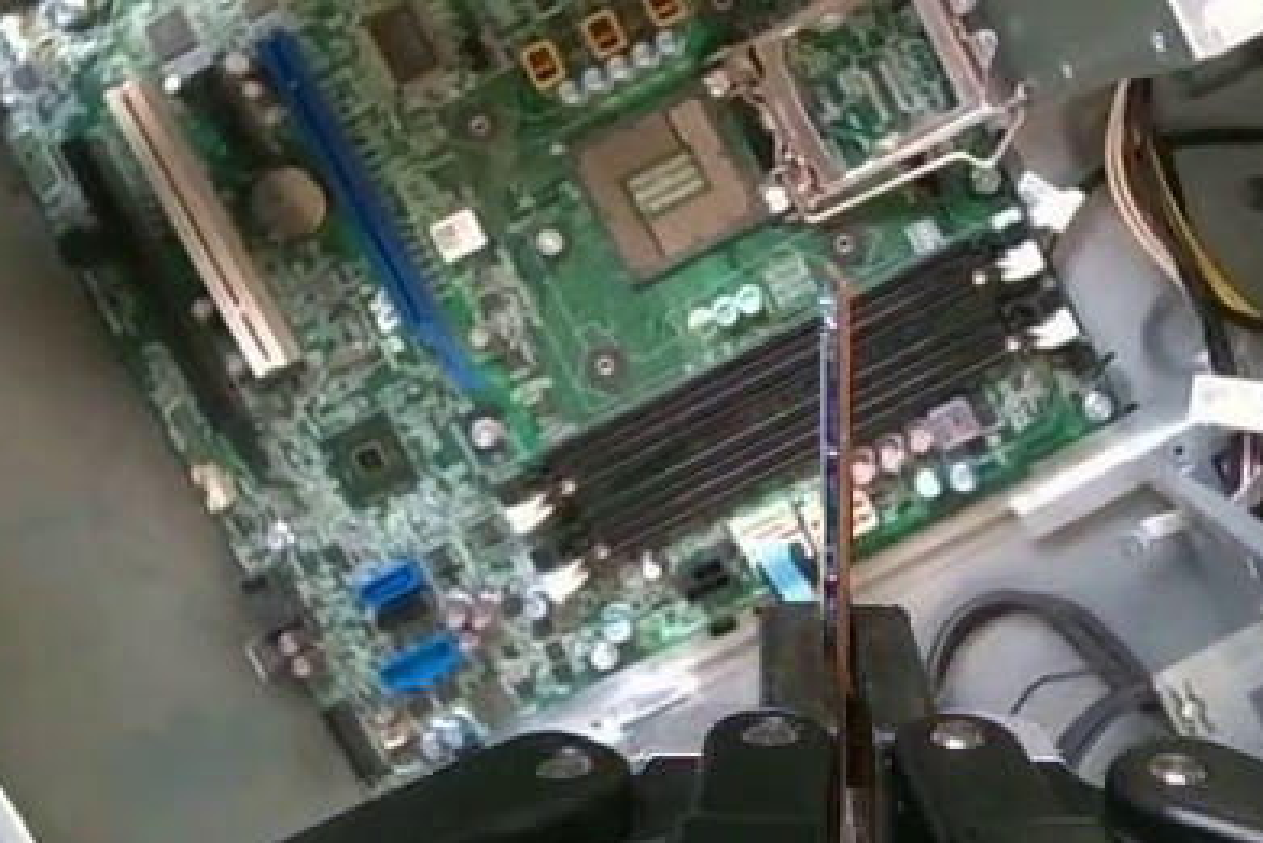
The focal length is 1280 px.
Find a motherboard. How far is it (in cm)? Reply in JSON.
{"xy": [460, 179], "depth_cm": 35.5}
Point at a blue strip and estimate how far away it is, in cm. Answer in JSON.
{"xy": [279, 56], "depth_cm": 34.3}
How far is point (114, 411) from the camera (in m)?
0.345
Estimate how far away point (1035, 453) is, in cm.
36.4
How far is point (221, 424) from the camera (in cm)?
35.6
